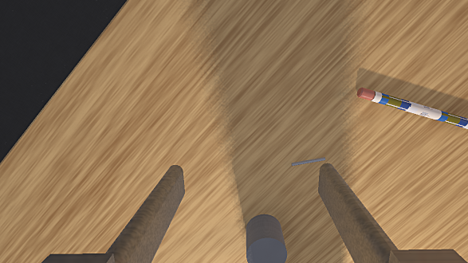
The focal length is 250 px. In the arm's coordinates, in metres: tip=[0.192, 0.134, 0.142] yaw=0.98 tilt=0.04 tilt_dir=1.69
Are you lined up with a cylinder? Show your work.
Cylinder: pixel (265, 244)
Spot straight below the gripper: (248, 142)
Offset right in the picture: about 0.012 m
Offset up in the picture: about -0.079 m
Picture right, in the arm's axes = (cos(yaw), sin(yaw)) = (cos(0.98), sin(0.98)) = (0.557, 0.830)
Picture up, in the arm's axes = (-sin(yaw), cos(yaw)) = (-0.830, 0.557)
Move = offset right * picture right + offset up * picture up = 0.012 * (0.557, 0.830) + (-0.079) * (-0.830, 0.557) = (0.072, -0.034) m
Goal = tip + move = (0.192, 0.134) + (0.072, -0.034) = (0.264, 0.100) m
Distance to move = sqrt(0.072^2 + (-0.034)^2) = 0.080 m
Lined up (within 0.02 m)? 0.080 >= 0.02, so no
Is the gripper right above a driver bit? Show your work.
Driver bit: pixel (308, 161)
Spot straight below the gripper: (248, 142)
Offset right in the picture: about 0.053 m
Offset up in the picture: about -0.018 m
Picture right, in the arm's axes = (cos(yaw), sin(yaw)) = (cos(0.98), sin(0.98)) = (0.557, 0.830)
Picture up, in the arm's axes = (-sin(yaw), cos(yaw)) = (-0.830, 0.557)
Move = offset right * picture right + offset up * picture up = 0.053 * (0.557, 0.830) + (-0.018) * (-0.830, 0.557) = (0.044, 0.034) m
Goal = tip + move = (0.192, 0.134) + (0.044, 0.034) = (0.236, 0.168) m
Distance to move = sqrt(0.044^2 + 0.034^2) = 0.056 m
Lined up (within 0.02 m)? 0.056 >= 0.02, so no
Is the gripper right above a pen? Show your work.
Pen: pixel (418, 109)
Spot straight below the gripper: (248, 142)
Offset right in the picture: about 0.143 m
Offset up in the picture: about 0.029 m
Picture right, in the arm's axes = (cos(yaw), sin(yaw)) = (cos(0.98), sin(0.98)) = (0.557, 0.830)
Picture up, in the arm's axes = (-sin(yaw), cos(yaw)) = (-0.830, 0.557)
Move = offset right * picture right + offset up * picture up = 0.143 * (0.557, 0.830) + 0.029 * (-0.830, 0.557) = (0.056, 0.135) m
Goal = tip + move = (0.192, 0.134) + (0.056, 0.135) = (0.248, 0.269) m
Distance to move = sqrt(0.056^2 + 0.135^2) = 0.146 m
Lined up (within 0.02 m)? 0.146 >= 0.02, so no
